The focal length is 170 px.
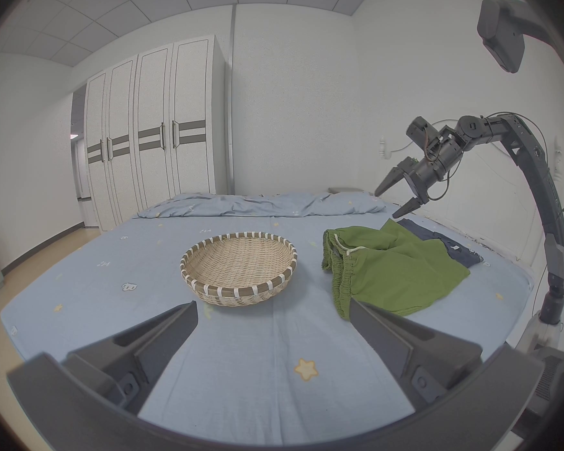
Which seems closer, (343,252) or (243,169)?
(343,252)

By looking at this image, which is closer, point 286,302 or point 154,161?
point 286,302

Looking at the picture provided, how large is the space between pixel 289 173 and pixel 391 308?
5.838 ft

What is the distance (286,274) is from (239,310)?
4.93 inches

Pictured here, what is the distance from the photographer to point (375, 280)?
38.5cm

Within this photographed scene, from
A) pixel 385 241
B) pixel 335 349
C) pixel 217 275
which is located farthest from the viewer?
pixel 385 241

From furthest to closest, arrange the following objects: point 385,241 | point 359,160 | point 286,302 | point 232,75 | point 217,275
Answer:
1. point 359,160
2. point 232,75
3. point 385,241
4. point 217,275
5. point 286,302

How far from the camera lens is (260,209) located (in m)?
0.934

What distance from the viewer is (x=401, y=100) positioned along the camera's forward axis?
987mm

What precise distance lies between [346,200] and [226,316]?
0.972m

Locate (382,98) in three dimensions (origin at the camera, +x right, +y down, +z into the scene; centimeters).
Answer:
(99.0, -121.8, 122.0)

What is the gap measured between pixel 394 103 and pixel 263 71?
139.8 centimetres

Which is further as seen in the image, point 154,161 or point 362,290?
point 154,161

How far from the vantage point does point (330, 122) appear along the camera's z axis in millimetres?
1731

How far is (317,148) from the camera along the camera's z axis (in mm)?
1823

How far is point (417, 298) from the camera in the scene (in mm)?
311

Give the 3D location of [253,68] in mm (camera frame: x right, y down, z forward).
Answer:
(-294, -1746, 1399)

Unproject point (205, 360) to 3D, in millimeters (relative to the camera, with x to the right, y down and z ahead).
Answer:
(-118, 217, 206)

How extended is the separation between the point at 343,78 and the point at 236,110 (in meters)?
1.342

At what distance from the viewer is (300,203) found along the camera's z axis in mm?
985

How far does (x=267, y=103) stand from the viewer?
158.3 centimetres

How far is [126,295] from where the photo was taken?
297 millimetres

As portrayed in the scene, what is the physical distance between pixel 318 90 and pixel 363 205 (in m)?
1.531
